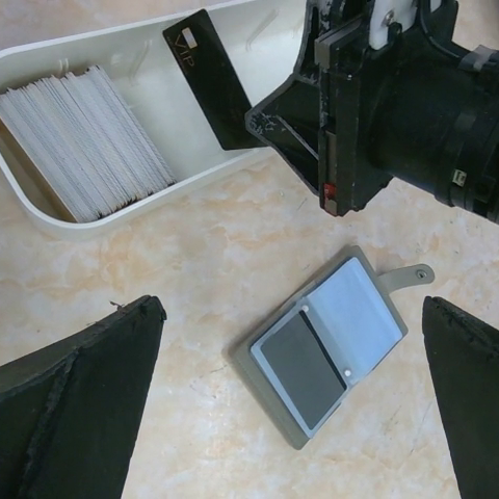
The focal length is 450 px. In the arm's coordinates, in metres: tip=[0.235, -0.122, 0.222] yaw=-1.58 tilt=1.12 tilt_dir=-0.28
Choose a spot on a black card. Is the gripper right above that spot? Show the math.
Black card: pixel (190, 36)
Spot straight below the gripper: (154, 320)
Offset right in the image ~ -0.014 m, ignoring height (the point only appears right of the landing spot because of the viewpoint)
Offset up in the image ~ 0.154 m
Image right, in the arm's axes = (cos(yaw), sin(yaw)) = (cos(-1.58), sin(-1.58)) = (-0.009, -1.000)
Image up, in the arm's axes = (-sin(yaw), cos(yaw)) = (1.000, -0.009)
Move = offset right * image right + offset up * image up = -0.014 * (-0.009, -1.000) + 0.154 * (1.000, -0.009) = (0.154, 0.013) m
Goal = tip + move = (0.235, -0.122) + (0.154, 0.013) = (0.389, -0.109) m
Distance to move = sqrt(0.154**2 + 0.013**2) = 0.155 m
Lined up (within 0.02 m)? 0.155 >= 0.02, so no
